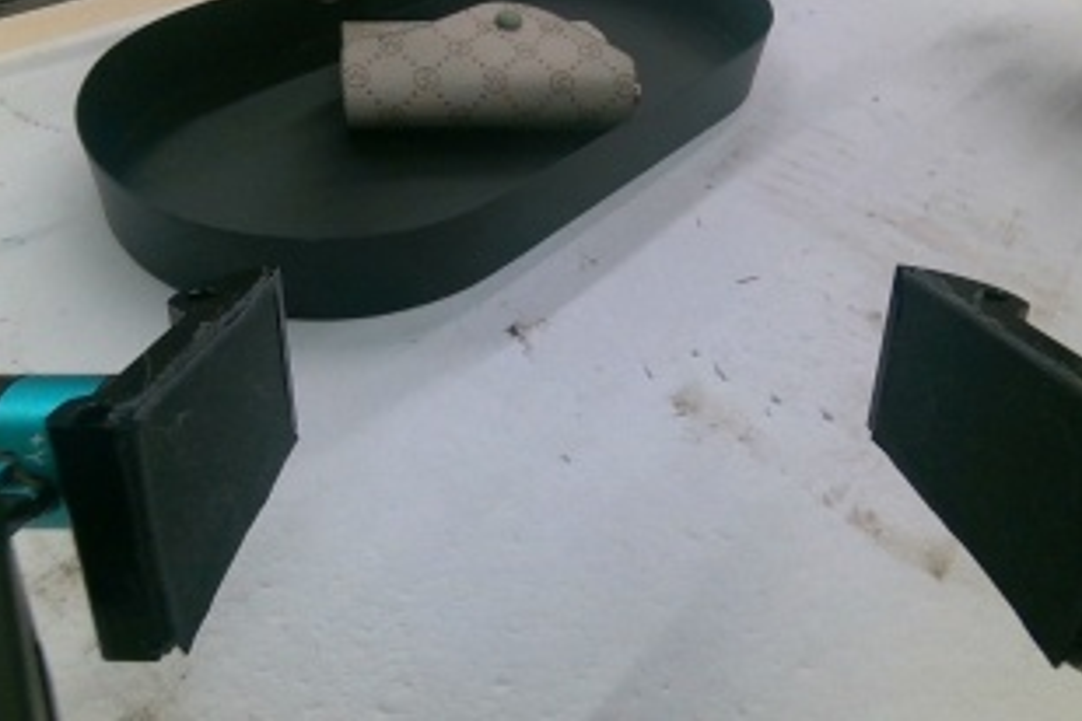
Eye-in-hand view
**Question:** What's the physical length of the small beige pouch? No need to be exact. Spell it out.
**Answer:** Eleven centimetres.

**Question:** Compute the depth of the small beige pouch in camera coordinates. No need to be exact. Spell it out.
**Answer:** Twenty-seven centimetres.

